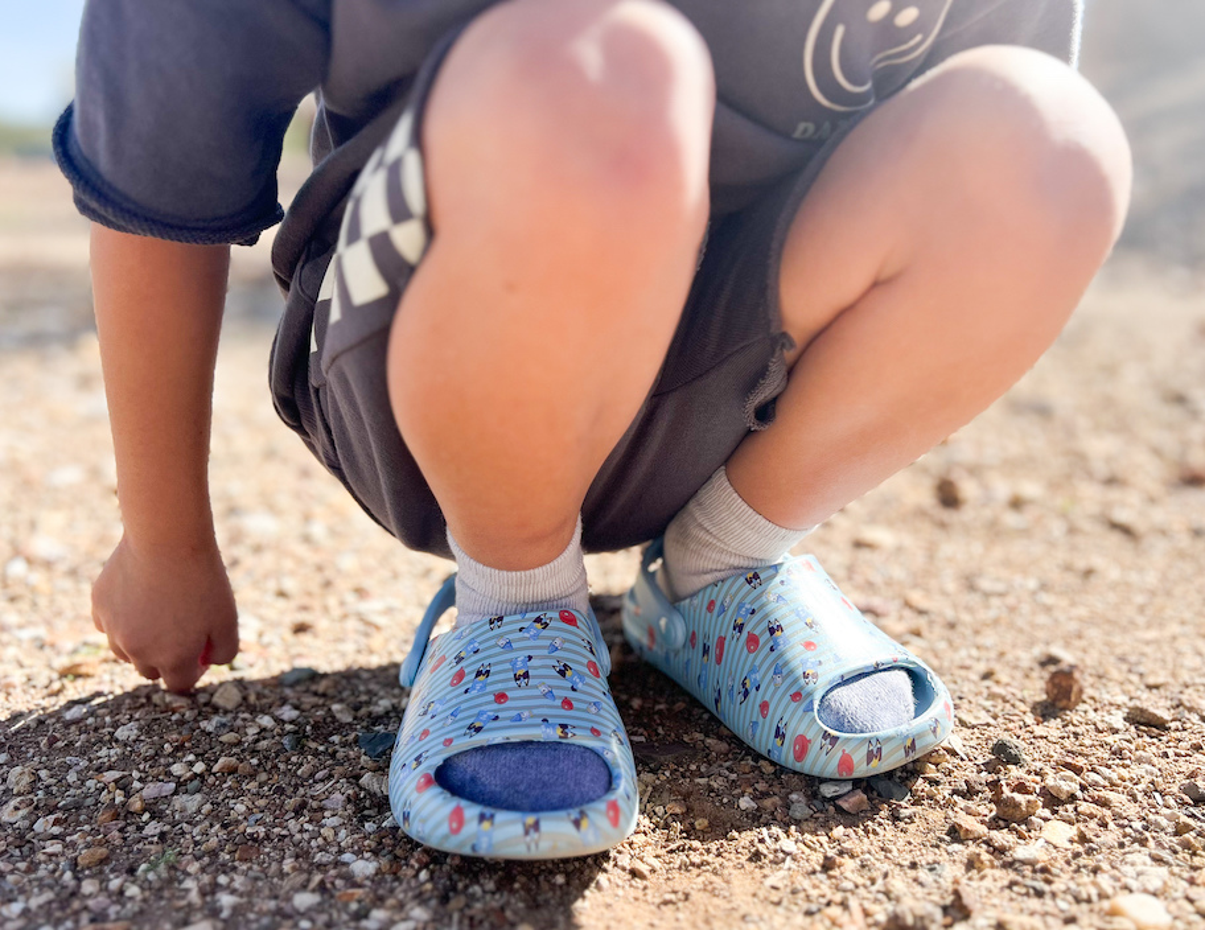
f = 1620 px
- Width of the light blue sandal at (782, 663) please. Measure in centimetres.
- 7.3 cm.
- Any idea how far the light blue sandal at (782, 663) is from the dark gray shorts at (667, 420)? Measure in centimetres.
- 10.5 cm.
